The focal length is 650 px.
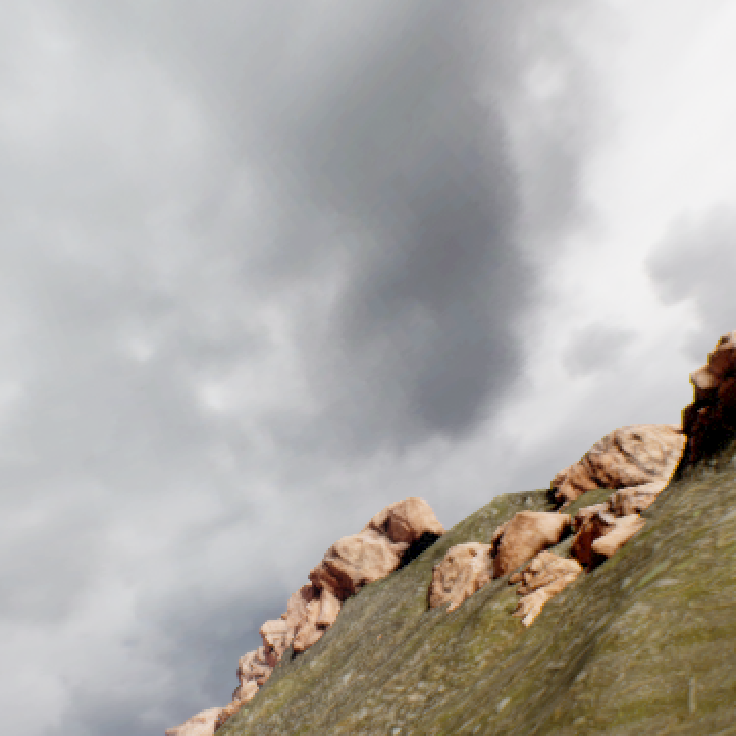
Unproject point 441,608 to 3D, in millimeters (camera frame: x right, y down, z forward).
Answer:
(8325, 28941, 75714)

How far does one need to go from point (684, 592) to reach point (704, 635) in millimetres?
3778

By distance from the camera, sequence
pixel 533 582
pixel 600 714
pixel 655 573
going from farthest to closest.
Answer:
pixel 533 582 → pixel 655 573 → pixel 600 714

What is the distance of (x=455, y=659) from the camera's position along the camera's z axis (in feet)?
168

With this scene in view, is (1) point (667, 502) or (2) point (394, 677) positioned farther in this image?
(2) point (394, 677)

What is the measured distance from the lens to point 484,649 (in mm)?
49650

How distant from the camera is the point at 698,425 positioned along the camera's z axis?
3968 cm

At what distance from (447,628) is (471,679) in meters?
17.5

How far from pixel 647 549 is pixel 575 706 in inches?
555

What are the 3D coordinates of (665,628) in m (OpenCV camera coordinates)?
(8.15, 7.41, 18.47)

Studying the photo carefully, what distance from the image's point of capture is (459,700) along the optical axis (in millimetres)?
38722

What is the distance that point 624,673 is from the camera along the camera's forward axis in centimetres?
1730

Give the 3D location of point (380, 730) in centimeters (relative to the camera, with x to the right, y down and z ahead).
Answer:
(79, 2739, 4630)

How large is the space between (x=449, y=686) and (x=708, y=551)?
29.1 m

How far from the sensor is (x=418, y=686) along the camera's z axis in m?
50.7

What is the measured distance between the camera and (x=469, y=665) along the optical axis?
159 ft

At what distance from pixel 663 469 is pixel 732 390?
51350 millimetres

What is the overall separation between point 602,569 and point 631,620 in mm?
13511

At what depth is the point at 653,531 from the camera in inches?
1242

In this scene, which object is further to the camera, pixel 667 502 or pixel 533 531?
pixel 533 531

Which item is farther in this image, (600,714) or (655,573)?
(655,573)

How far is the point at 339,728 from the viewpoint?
52.4 m

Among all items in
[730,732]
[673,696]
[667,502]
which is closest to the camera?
[730,732]
